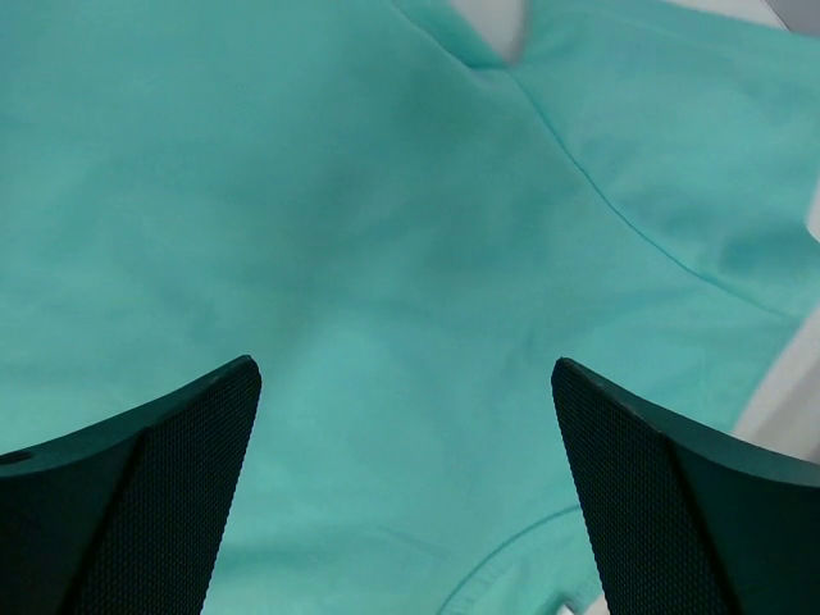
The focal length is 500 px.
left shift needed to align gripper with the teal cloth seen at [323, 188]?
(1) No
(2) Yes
2
